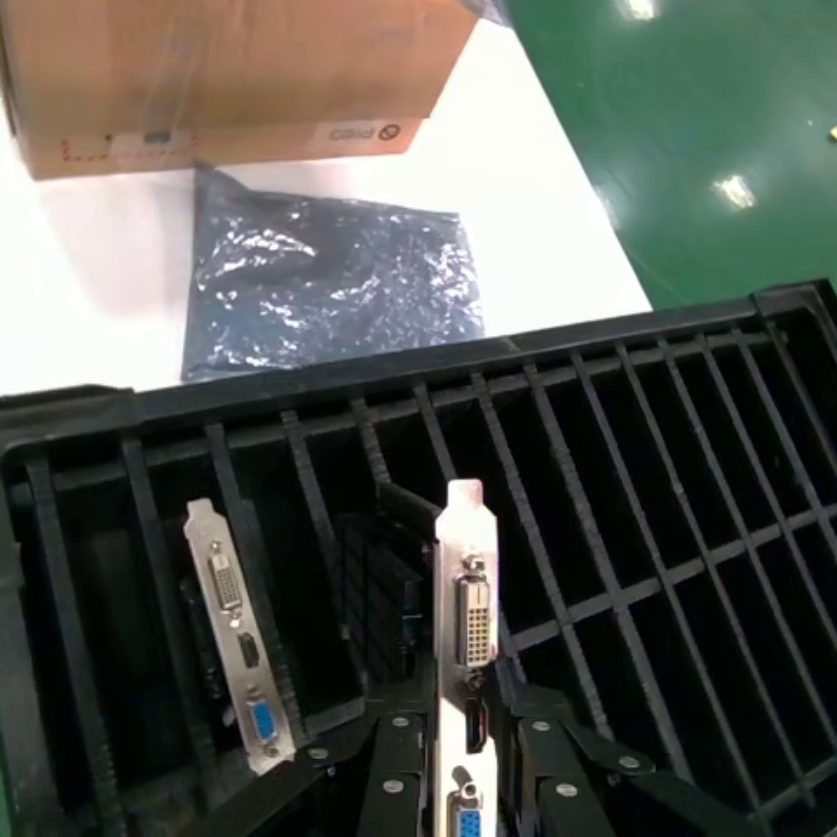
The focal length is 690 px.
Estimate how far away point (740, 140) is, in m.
2.050
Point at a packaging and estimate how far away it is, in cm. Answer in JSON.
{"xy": [122, 86], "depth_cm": 42.5}
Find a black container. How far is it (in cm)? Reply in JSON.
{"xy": [724, 574], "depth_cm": 45.4}
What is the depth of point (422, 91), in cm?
53.2
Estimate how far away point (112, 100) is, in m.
0.433
